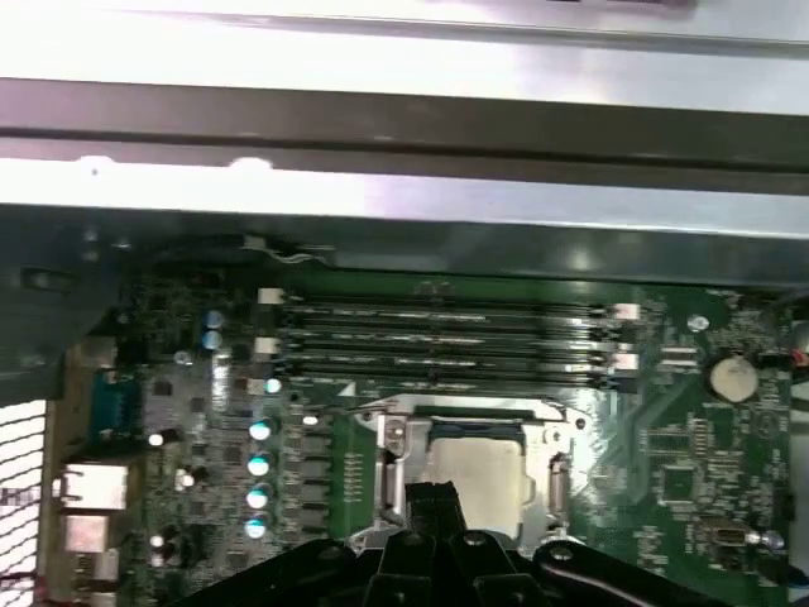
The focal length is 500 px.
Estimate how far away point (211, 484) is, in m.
0.218
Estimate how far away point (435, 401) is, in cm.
21.9
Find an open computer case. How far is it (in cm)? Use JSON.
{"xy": [406, 204], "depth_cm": 7.4}
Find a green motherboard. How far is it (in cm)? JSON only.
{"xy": [683, 488], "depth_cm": 22.1}
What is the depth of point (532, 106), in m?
0.072
